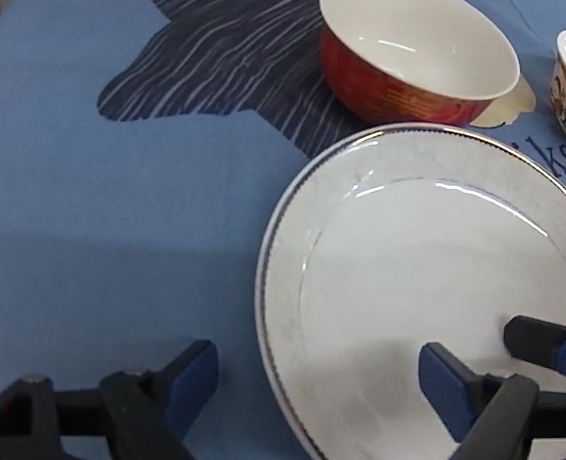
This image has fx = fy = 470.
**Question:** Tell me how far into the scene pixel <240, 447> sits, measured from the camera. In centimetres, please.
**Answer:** 15.2 centimeters

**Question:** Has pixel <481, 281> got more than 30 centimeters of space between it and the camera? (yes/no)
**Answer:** no

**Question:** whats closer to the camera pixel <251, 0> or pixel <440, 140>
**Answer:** pixel <440, 140>

